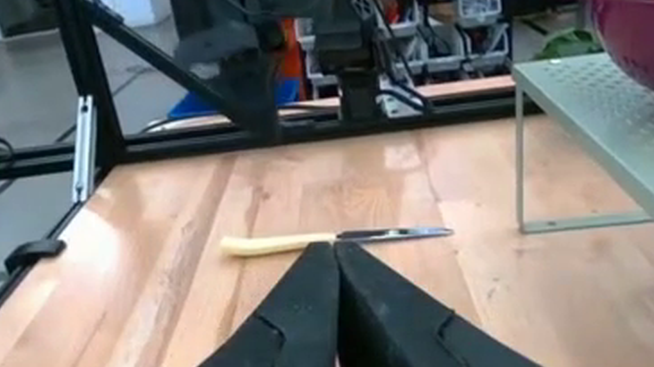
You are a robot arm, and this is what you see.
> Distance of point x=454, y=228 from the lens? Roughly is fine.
55 centimeters
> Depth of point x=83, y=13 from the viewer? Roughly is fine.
72 centimeters
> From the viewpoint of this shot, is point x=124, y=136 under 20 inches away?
no
